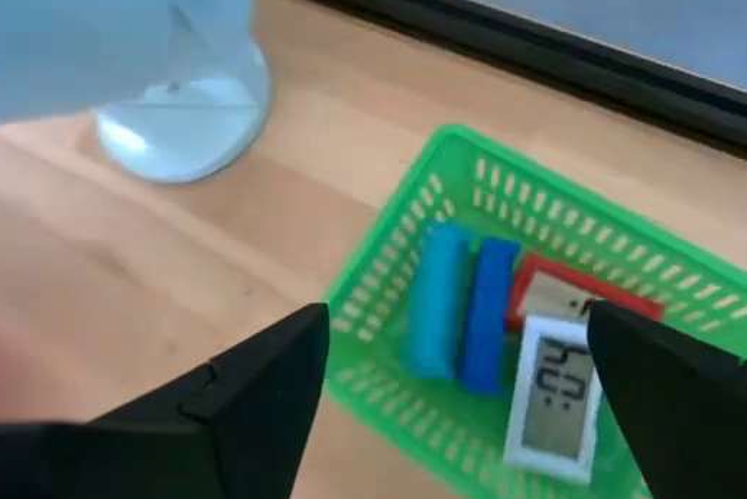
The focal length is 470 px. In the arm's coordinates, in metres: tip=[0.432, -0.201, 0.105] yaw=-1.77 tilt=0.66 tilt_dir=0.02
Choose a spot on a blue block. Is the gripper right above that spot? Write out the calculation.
Blue block: pixel (481, 368)
Going straight down, the gripper lands at: (480, 346)
Offset right in the image ~ 0.001 m
Offset up in the image ~ -0.008 m
Image right, in the arm's axes = (cos(yaw), sin(yaw)) = (cos(-1.77), sin(-1.77)) = (-0.198, -0.980)
Image up, in the arm's axes = (-sin(yaw), cos(yaw)) = (0.980, -0.198)
Move = offset right * image right + offset up * image up = 0.001 * (-0.198, -0.980) + (-0.008) * (0.980, -0.198) = (-0.008, 0.001) m
Goal = tip + move = (0.432, -0.201) + (-0.008, 0.001) = (0.424, -0.200) m
Length of the move = sqrt((-0.008)**2 + 0.001**2) = 0.008 m
Lined up (within 0.02 m)? 0.008 < 0.02, so yes
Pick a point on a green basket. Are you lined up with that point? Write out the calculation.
Green basket: pixel (474, 185)
Going straight down, the gripper lands at: (480, 346)
Offset right in the image ~ -0.001 m
Offset up in the image ~ 0.070 m
Image right, in the arm's axes = (cos(yaw), sin(yaw)) = (cos(-1.77), sin(-1.77)) = (-0.198, -0.980)
Image up, in the arm's axes = (-sin(yaw), cos(yaw)) = (0.980, -0.198)
Move = offset right * image right + offset up * image up = -0.001 * (-0.198, -0.980) + 0.070 * (0.980, -0.198) = (0.069, -0.013) m
Goal = tip + move = (0.432, -0.201) + (0.069, -0.013) = (0.501, -0.214) m
Length of the move = sqrt(0.069**2 + (-0.013)**2) = 0.070 m
Lined up (within 0.02 m)? 0.070 >= 0.02, so no
